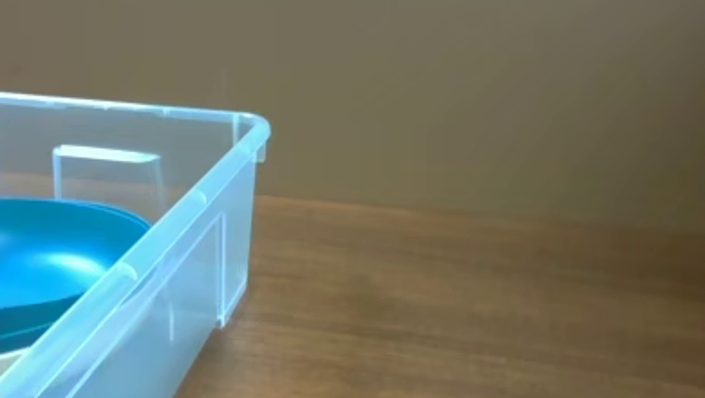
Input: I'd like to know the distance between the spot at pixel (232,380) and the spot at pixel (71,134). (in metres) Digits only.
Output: 0.242
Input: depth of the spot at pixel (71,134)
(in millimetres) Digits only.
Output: 466
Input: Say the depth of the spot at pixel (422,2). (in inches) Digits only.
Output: 21.7
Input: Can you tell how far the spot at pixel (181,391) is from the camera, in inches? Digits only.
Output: 14.2
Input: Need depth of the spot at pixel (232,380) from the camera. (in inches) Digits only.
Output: 14.7
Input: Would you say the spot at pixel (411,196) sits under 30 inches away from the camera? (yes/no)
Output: yes
